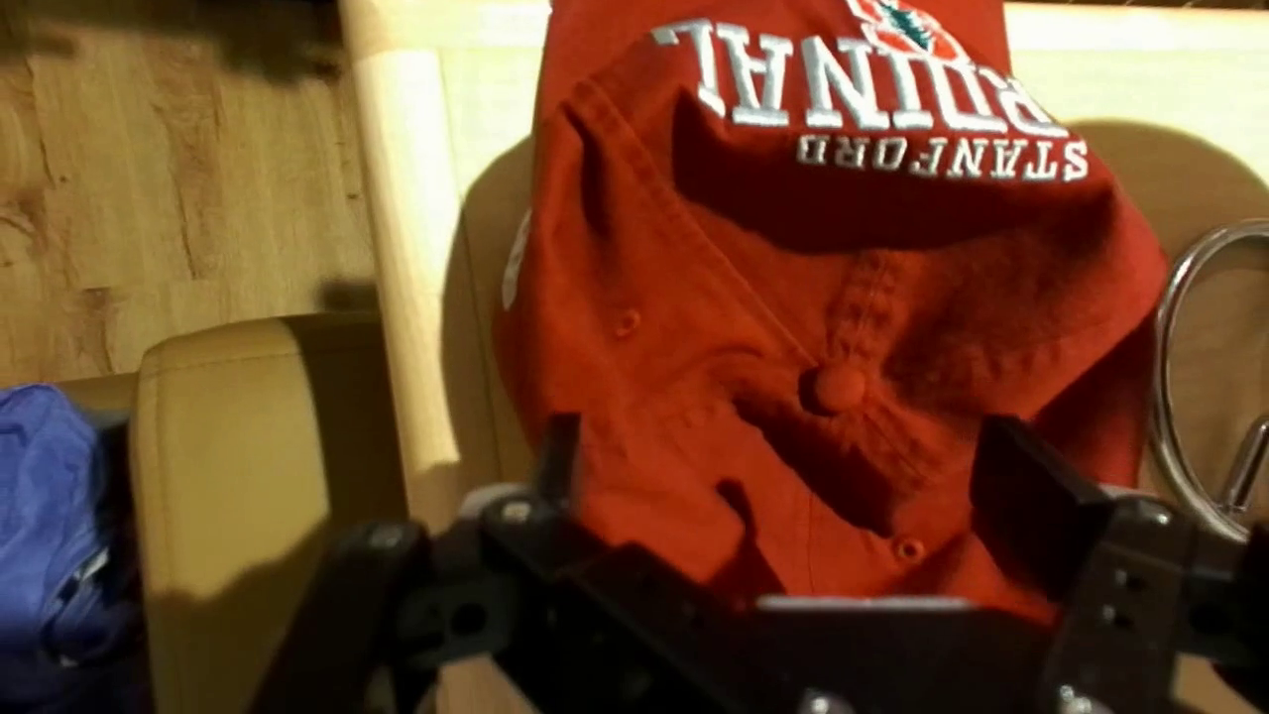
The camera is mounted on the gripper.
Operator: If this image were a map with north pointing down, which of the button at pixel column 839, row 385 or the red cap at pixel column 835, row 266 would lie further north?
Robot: the button
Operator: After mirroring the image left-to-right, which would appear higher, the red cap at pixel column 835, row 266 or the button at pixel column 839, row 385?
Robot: the red cap
